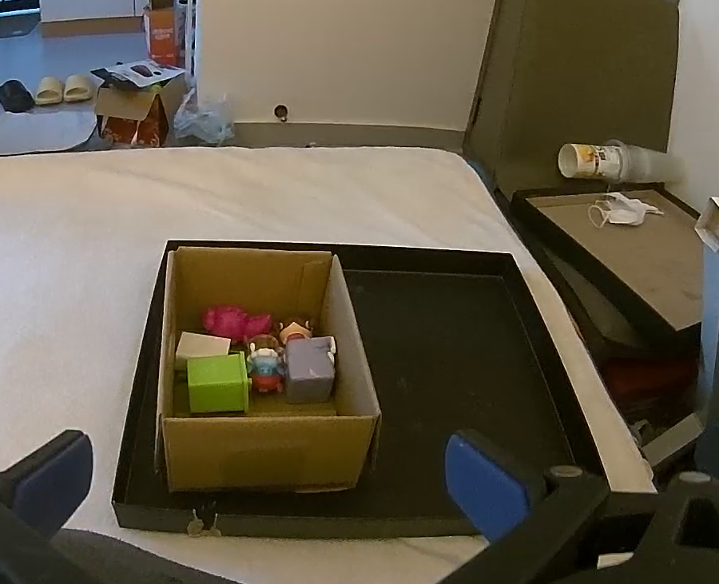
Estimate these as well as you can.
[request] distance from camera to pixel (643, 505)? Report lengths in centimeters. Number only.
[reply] 8.7
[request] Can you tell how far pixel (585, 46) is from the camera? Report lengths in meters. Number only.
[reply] 0.920
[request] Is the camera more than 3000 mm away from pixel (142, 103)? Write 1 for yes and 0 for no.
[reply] 0
